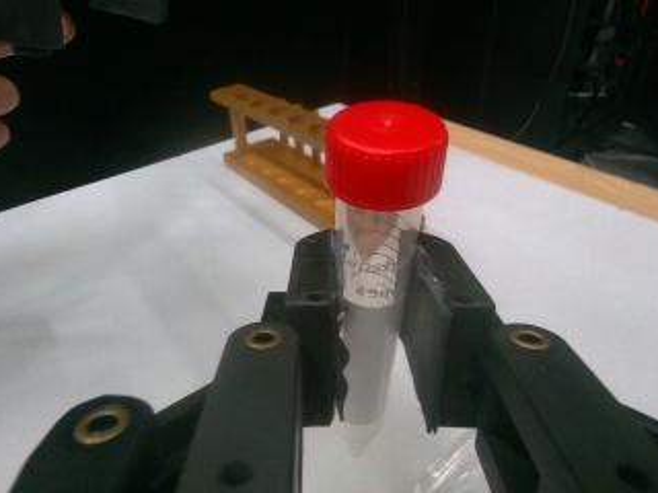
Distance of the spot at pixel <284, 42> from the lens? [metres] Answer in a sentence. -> The image puts the spot at pixel <284, 42> at a depth of 1.25 meters.
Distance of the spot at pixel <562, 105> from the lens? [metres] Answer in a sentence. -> The image puts the spot at pixel <562, 105> at a depth of 1.45 meters.
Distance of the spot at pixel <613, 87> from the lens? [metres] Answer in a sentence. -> The image puts the spot at pixel <613, 87> at a depth of 1.71 meters.
